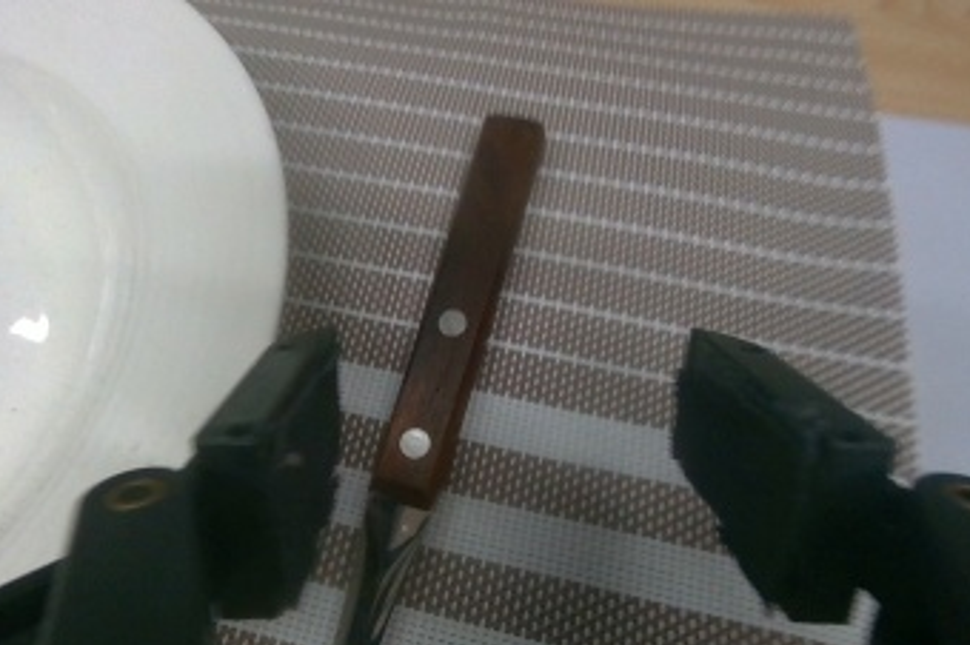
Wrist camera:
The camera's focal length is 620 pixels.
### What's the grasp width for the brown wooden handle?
1.4cm.

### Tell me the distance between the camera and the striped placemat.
15.2cm.

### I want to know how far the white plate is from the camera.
13.9cm.

